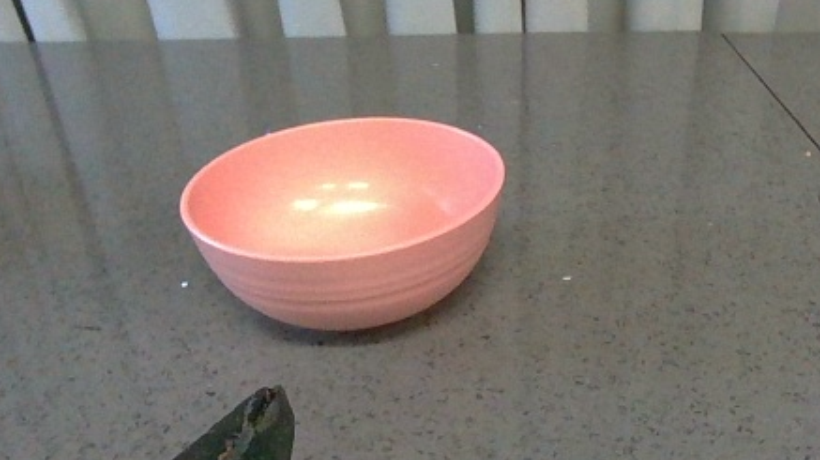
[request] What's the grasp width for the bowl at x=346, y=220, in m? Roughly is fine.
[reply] Around 0.12 m, I'd say.
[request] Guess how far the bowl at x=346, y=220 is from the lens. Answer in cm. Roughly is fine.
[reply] Roughly 39 cm from the viewpoint.
